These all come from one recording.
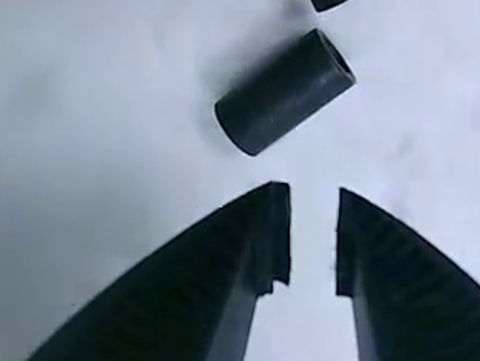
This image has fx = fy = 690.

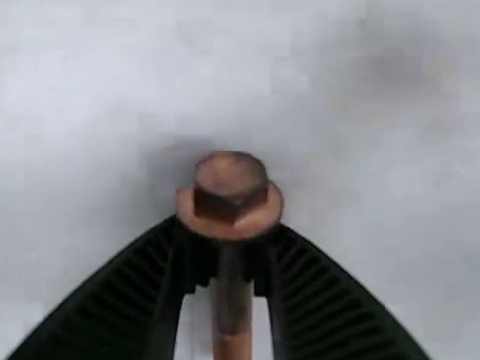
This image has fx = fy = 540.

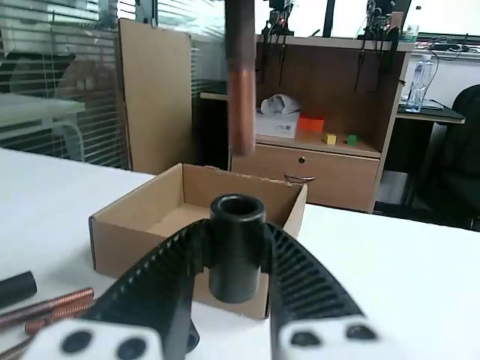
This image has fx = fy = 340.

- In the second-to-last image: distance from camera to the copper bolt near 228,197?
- 5 inches
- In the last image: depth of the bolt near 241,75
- 4 inches
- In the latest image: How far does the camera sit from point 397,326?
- 10 inches
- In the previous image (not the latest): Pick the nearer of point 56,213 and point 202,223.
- point 202,223
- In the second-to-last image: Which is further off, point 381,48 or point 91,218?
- point 91,218
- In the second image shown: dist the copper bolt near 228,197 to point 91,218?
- 2 inches
